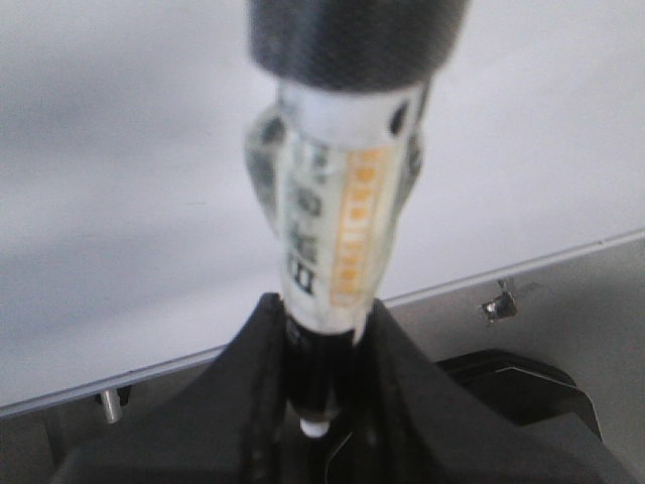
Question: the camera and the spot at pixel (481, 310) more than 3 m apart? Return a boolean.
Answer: false

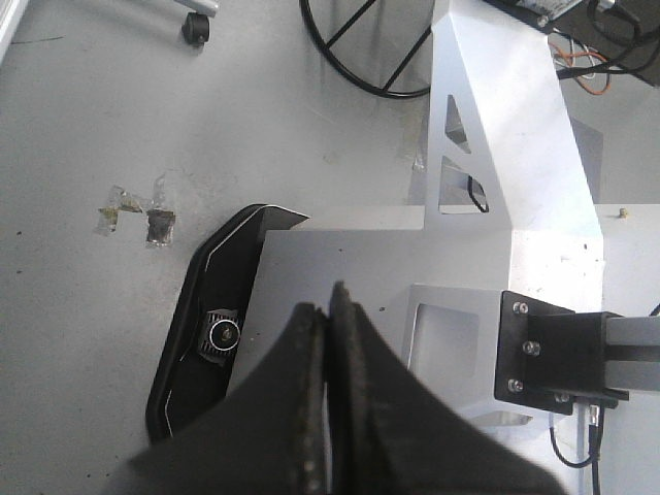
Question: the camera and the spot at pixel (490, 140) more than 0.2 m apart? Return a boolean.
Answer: true

